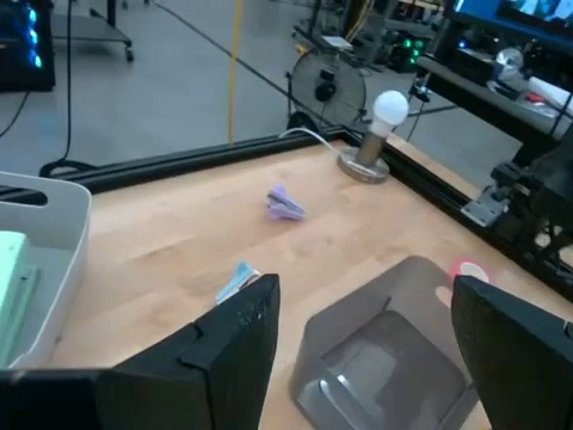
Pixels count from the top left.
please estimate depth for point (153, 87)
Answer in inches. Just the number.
105.8
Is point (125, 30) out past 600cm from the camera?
nope
